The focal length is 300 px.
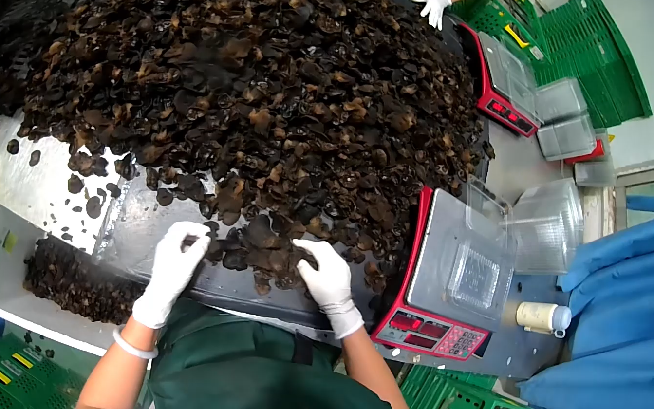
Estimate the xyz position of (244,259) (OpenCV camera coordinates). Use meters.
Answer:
(-0.137, 0.092, 0.483)

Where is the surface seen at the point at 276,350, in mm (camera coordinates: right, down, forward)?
(-64, 196, 368)

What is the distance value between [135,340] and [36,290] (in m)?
0.812

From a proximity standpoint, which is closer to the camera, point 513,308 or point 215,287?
point 215,287

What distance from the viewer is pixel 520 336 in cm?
75.4

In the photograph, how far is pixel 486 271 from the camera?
56.1cm

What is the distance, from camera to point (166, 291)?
0.345 metres

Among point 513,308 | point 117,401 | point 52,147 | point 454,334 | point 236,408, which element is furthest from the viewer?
point 513,308

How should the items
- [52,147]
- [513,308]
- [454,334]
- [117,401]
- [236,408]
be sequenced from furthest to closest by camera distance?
1. [513,308]
2. [454,334]
3. [52,147]
4. [117,401]
5. [236,408]

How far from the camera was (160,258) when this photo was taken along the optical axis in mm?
368

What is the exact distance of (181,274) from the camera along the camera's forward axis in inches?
14.18

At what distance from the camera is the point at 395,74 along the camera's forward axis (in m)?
0.553

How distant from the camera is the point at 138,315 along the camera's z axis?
1.042ft

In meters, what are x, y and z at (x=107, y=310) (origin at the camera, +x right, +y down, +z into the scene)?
(-0.691, 0.334, 0.723)

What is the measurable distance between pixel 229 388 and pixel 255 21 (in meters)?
0.535

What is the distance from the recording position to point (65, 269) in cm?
68.4

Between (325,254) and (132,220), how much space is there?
331 mm

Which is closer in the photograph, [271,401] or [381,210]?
[271,401]

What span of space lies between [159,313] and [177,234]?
0.378 feet

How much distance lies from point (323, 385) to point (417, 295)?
299 mm

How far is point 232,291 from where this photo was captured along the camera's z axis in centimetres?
47.8

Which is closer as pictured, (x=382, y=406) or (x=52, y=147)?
(x=382, y=406)

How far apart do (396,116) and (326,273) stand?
1.054ft
